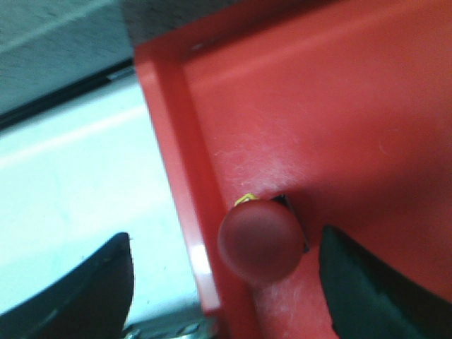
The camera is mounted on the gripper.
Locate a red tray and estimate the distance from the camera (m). (x=339, y=106), 0.223 m
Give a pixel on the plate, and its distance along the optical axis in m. Not in view.
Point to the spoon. Not in the image.
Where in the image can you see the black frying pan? No black frying pan in this image.
